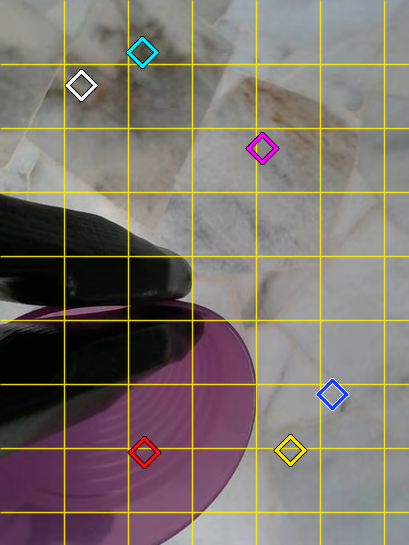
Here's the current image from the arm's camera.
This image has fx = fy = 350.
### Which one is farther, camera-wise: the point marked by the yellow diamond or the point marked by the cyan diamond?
point marked by the cyan diamond

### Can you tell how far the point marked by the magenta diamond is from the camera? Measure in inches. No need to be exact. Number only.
29

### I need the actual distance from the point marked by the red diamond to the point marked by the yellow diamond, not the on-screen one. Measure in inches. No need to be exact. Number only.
24

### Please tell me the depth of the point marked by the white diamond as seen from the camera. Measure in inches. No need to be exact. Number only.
30

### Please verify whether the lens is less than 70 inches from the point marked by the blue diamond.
yes

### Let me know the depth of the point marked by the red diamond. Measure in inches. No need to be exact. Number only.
5

